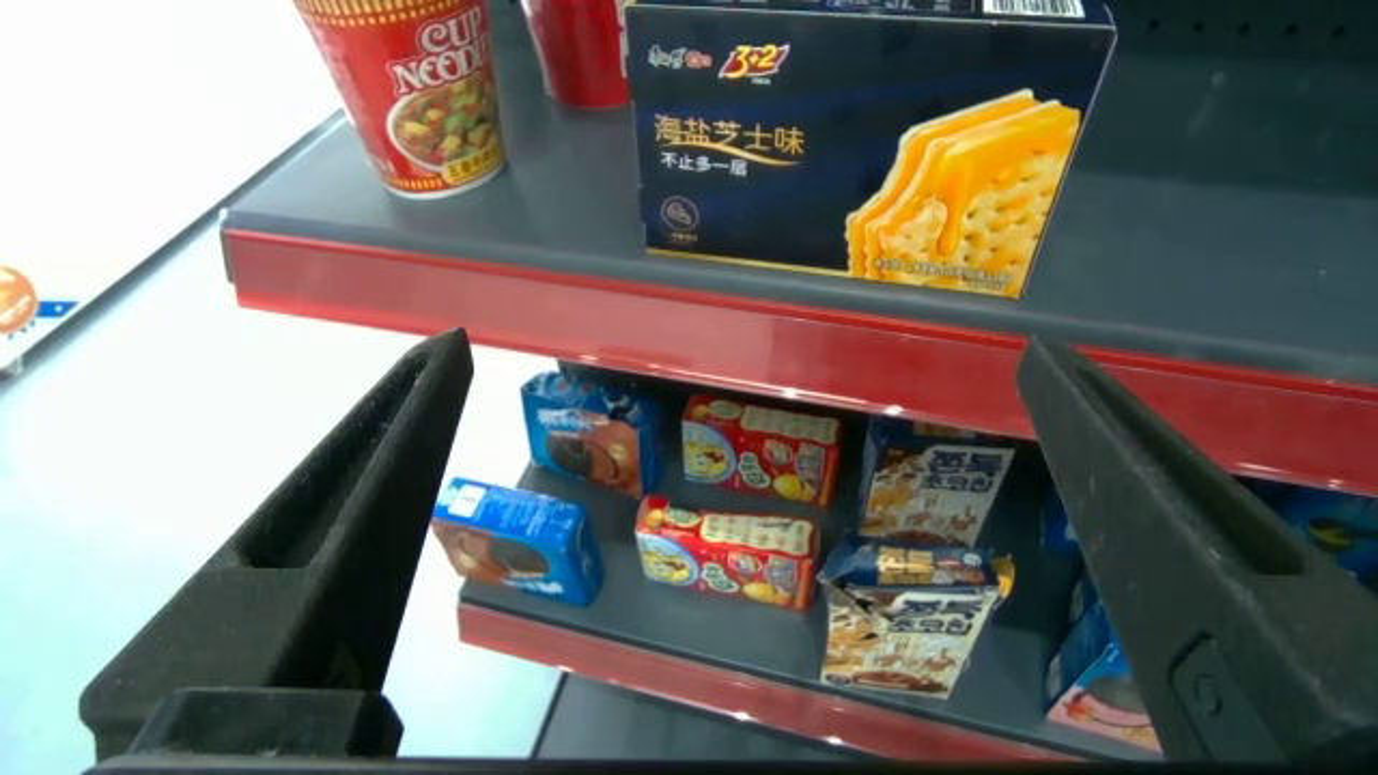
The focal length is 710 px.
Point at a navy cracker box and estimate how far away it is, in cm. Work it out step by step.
Position in the image: (858, 125)
Endpoints: (638, 148), (1073, 148)
Apparent size = 1073 - 638 = 435 px
Real size ≈ 15.4 cm
Depth = focal length × real size / apparent size = 710 × 15.4 / 435 = 25.1 cm
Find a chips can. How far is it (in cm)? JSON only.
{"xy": [403, 46], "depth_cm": 29.3}
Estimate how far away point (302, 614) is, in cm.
7.4
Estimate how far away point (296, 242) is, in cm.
33.1
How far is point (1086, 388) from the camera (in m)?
0.112
